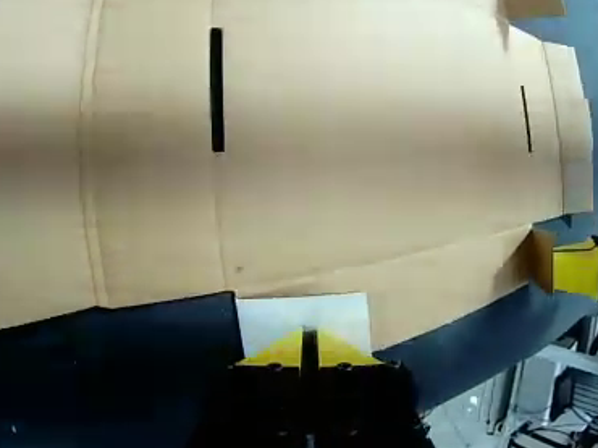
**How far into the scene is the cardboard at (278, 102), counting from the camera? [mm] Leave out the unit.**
115

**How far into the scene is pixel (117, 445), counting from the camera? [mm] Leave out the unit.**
97

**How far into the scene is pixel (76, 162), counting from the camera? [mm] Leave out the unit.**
91

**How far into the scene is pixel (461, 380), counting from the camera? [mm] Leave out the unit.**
163

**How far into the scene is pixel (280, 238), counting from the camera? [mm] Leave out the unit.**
117

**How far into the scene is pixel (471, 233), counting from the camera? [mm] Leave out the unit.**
155

